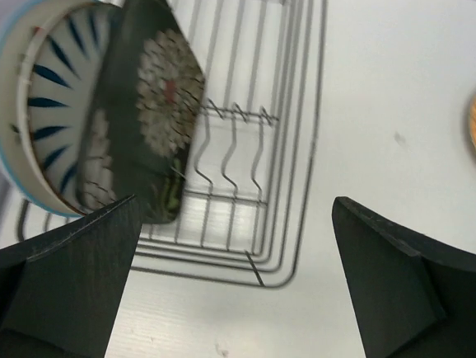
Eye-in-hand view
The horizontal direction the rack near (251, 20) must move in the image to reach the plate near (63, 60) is left.
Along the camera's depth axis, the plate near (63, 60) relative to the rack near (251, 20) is closer.
